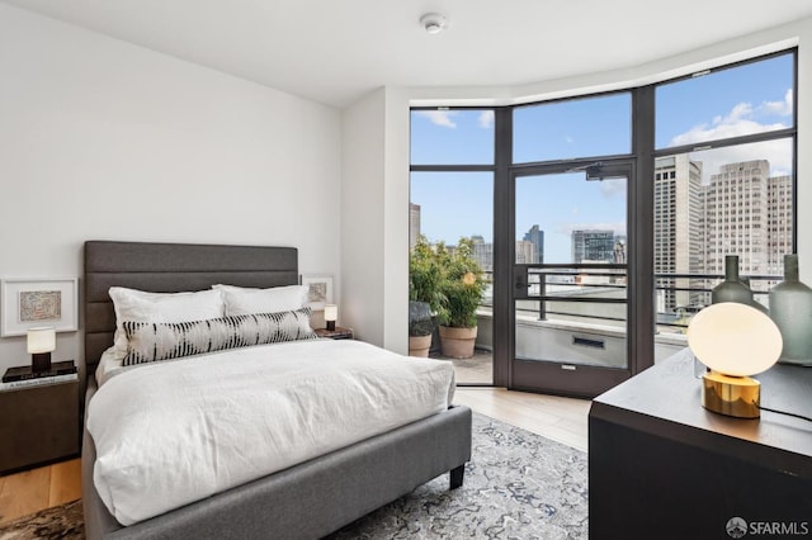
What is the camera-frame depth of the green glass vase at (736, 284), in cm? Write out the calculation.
Edge pixels: (736, 255), (736, 303)
Actual size across the view ≈ 14.4 cm
Size in the image = 303 - 255 = 48 px
Focal length ≈ 410 px
Distance = focal length × actual size / size in the image = 410 × 14.4 / 48 = 123.0 cm
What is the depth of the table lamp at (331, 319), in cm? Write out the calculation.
Edge pixels: (331, 304), (331, 331)
Actual size across the view ≈ 26.3 cm
Size in the image = 331 - 304 = 27 px
Distance = focal length × actual size / size in the image = 410 × 26.3 / 27 = 399.4 cm
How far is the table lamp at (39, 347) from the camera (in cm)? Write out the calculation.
Edge pixels: (40, 327), (40, 374)
Actual size across the view ≈ 28.5 cm
Size in the image = 374 - 327 = 47 px
Distance = focal length × actual size / size in the image = 410 × 28.5 / 47 = 248.6 cm
